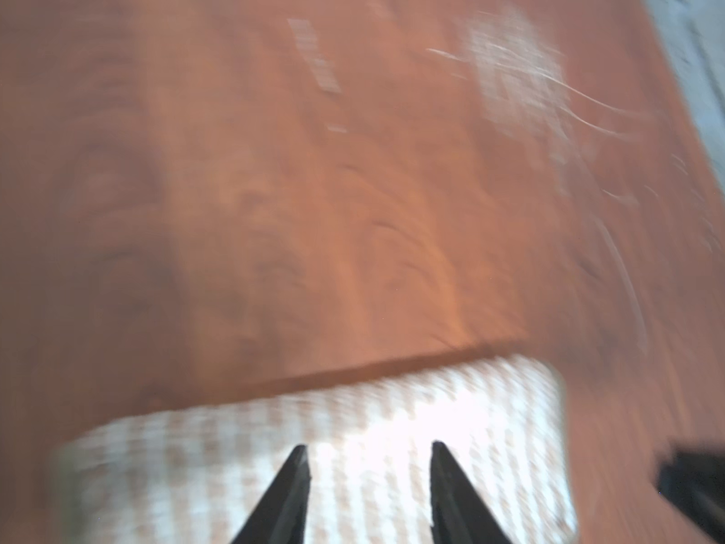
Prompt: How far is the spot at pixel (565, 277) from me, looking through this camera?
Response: approx. 23.2 cm

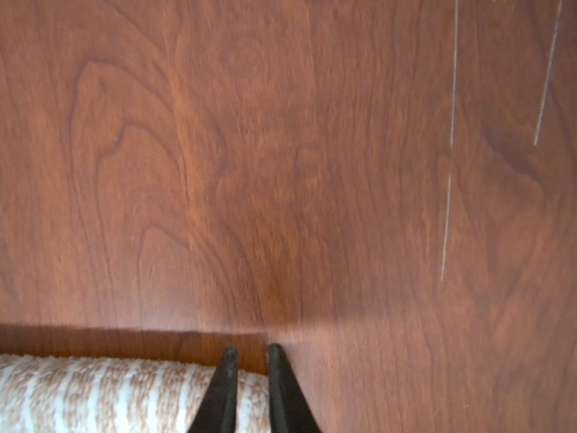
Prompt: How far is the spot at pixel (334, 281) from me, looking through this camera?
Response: approx. 12.6 cm

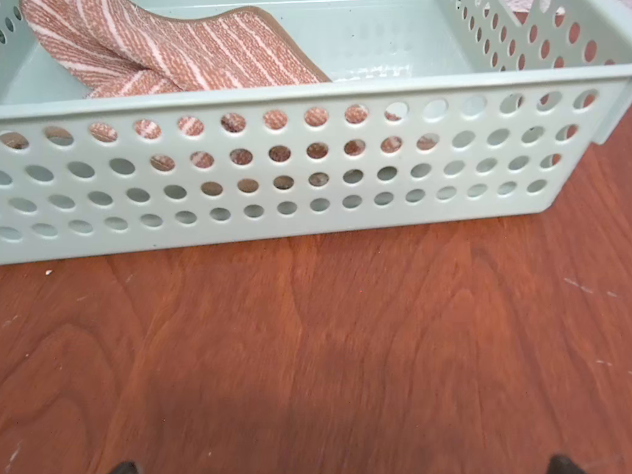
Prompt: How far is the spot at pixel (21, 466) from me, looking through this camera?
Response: approx. 15.3 cm

